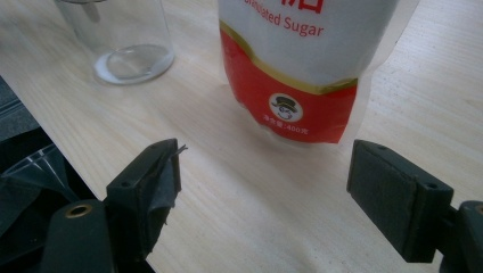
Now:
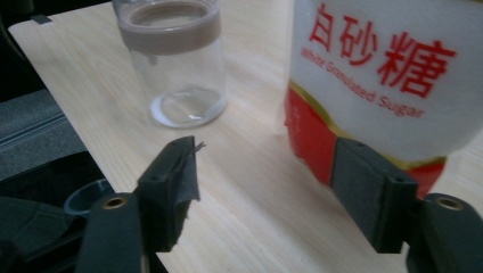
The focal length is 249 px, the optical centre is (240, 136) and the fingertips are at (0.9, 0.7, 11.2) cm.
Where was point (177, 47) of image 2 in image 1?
out of view
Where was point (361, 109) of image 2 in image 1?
[273, 35]
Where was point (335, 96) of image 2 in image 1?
[252, 26]
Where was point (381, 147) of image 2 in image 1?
[294, 73]
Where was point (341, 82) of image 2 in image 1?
[255, 11]
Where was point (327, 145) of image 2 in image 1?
[255, 80]
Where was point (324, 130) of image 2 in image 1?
[250, 66]
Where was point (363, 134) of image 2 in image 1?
[279, 62]
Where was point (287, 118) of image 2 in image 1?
[224, 63]
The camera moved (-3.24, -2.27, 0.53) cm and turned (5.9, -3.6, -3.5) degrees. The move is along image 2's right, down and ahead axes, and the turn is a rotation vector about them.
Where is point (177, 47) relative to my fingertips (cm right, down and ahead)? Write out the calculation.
Same point in image 1: out of view, so can't triangulate
Depth by eye ≈ 17.3 cm
Right of the camera = (x - centre x) * depth / focal length = (177 - 240) * 17.3 / 249 = -4.4 cm
Down from the camera = (y - centre y) * depth / focal length = (47 - 136) * 17.3 / 249 = -6.2 cm
From the fingertips = (right, down, depth) - fingertips = (-4.4, -6.2, 17.3) - (0.9, 0.7, 11.2) = (-5.3, -6.9, 6.1) cm
Would closing now pinch that exact spot? no
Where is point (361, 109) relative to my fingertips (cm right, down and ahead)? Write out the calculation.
Same point in image 1: (273, 35)
Lens distortion: small
Without the rotation = (273, 35) rotated by (-5.9, 3.6, 3.5) degrees = (293, 65)
Parallax in x = 293 - 361 = -68 px
Pixels from centre = 293 - 240 = 53 px
Depth = (focal length * move right - pixels from centre * move ahead) / parallax = (249 * (-3.24) - 53 * 0.53) / (-68) = (-806.76 - 28.09) / (-68) = -834.85 / (-68) = 12.3 cm
Right of the camera = (x - centre x) * depth / focal length = (361 - 240) * 12.3 / 249 = 6.0 cm
Down from the camera = (y - centre y) * depth / focal length = (109 - 136) * 12.3 / 249 = -1.3 cm
From the fingertips = (right, down, depth) - fingertips = (6.0, -1.3, 12.3) - (0.9, 0.7, 11.2) = (5.1, -2.0, 1.1) cm
Would closing now pinch that exact spot? no
